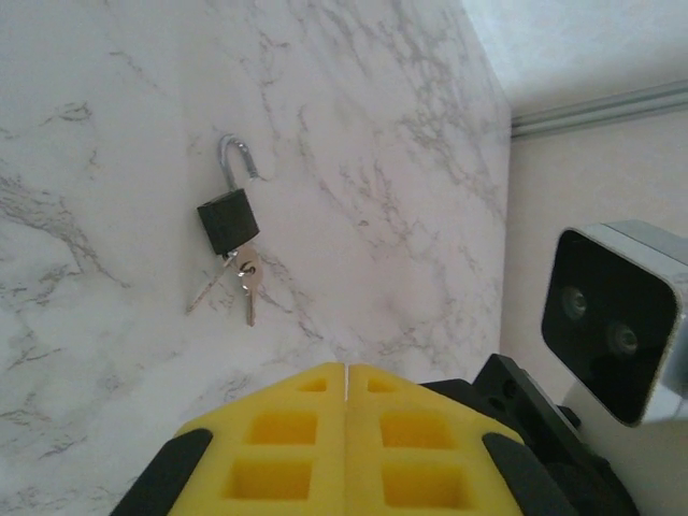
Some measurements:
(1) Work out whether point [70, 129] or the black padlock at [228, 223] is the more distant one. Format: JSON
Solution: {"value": "black padlock at [228, 223]"}
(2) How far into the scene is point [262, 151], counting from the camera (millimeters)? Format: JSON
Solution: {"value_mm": 267}
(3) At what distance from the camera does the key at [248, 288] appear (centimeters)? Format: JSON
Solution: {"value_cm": 24.6}
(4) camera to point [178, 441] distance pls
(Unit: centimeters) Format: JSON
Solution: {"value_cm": 6.2}
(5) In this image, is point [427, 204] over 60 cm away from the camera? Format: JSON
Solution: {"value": false}
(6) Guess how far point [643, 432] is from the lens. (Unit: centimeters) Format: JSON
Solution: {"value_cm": 11.5}
